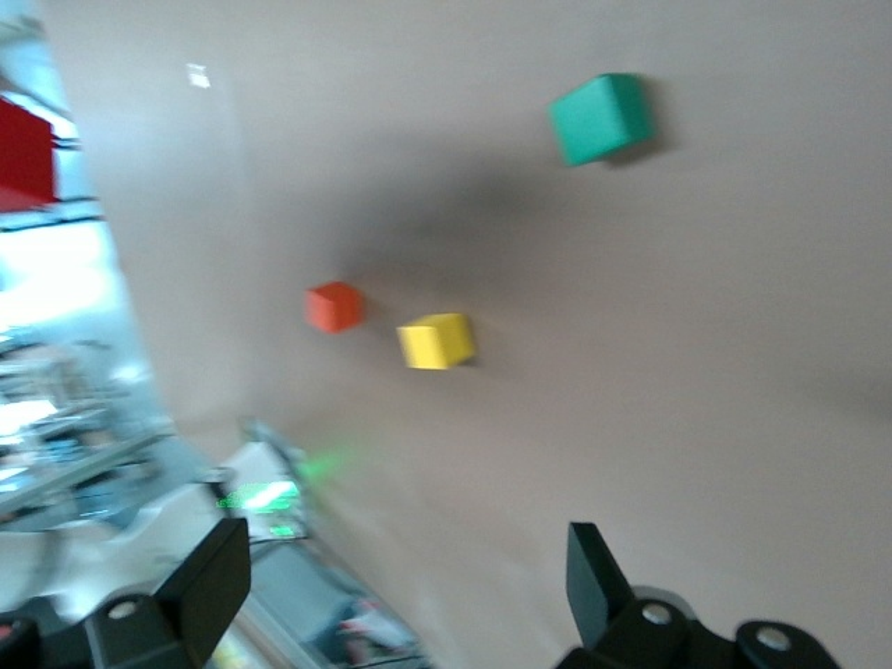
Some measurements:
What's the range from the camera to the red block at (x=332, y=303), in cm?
69.3 centimeters
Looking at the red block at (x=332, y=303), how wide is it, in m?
0.071 meters
